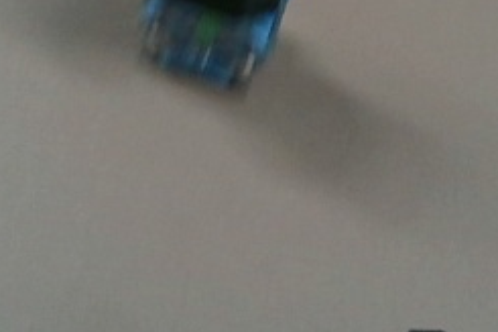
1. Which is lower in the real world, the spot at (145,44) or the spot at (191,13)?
the spot at (145,44)
